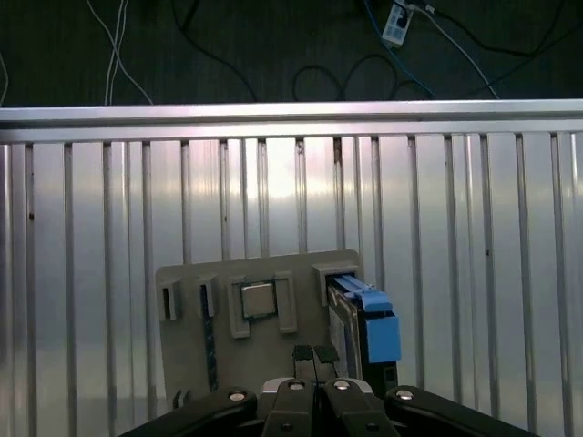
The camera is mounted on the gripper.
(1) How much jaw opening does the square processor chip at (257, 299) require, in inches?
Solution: 1.2 in
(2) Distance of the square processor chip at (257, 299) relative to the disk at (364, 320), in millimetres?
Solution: 158 mm
